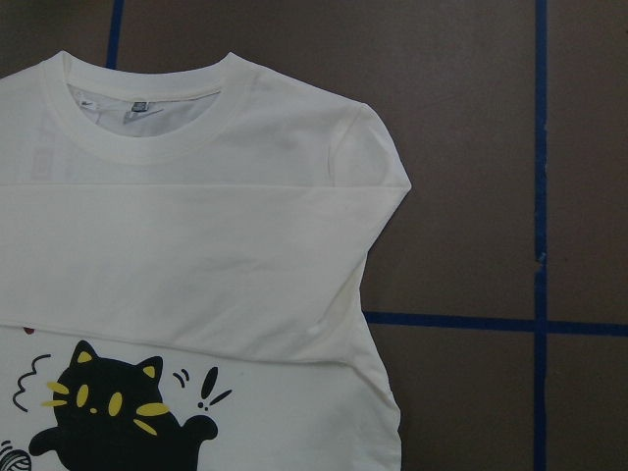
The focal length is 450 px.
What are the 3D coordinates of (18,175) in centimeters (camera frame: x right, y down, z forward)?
(-27.8, -5.5, 42.4)

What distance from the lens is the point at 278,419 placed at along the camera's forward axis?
0.377 metres

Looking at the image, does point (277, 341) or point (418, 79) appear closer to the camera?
point (277, 341)

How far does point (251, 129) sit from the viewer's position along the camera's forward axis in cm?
41.4

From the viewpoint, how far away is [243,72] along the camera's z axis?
421 mm

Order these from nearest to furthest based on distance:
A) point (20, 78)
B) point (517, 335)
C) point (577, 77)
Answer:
point (517, 335) < point (577, 77) < point (20, 78)

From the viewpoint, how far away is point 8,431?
391 mm

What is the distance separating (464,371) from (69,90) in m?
0.440

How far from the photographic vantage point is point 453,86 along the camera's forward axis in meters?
0.408

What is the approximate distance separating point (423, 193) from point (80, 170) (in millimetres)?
314

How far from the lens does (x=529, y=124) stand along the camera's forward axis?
1.308 ft

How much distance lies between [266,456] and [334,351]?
0.103m

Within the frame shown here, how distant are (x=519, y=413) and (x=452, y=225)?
0.162 metres

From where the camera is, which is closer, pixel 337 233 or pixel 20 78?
pixel 337 233

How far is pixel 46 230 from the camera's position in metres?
0.412

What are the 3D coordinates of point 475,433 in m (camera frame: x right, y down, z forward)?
(0.130, 0.162, 0.368)

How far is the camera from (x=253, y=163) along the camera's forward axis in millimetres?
409

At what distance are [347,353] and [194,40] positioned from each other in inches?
12.66

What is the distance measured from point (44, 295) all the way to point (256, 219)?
0.201m

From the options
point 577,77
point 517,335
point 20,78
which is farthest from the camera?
point 20,78

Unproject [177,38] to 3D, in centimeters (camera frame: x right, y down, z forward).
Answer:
(-13.2, -18.7, 43.3)

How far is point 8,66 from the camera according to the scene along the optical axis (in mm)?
441
